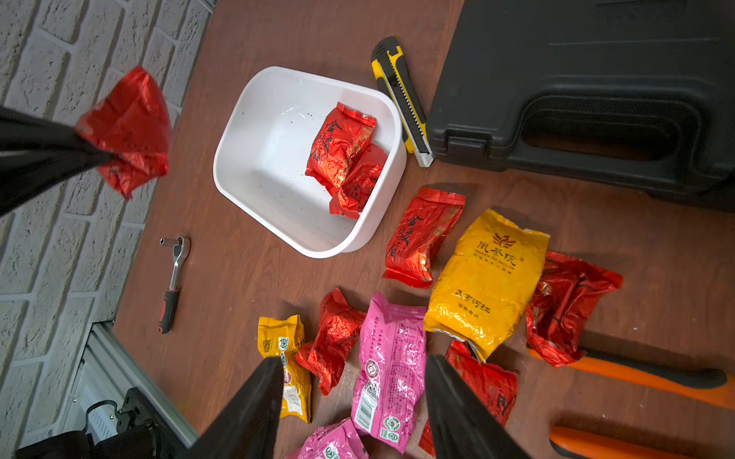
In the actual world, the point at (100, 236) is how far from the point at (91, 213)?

48 mm

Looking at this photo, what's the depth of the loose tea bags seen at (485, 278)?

204 mm

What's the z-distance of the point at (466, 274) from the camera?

210 mm

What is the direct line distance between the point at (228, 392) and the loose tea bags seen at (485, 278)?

361 mm

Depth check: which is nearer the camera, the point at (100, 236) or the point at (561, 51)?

the point at (561, 51)

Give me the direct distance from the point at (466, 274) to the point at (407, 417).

125 mm

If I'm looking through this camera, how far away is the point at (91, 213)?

513 mm

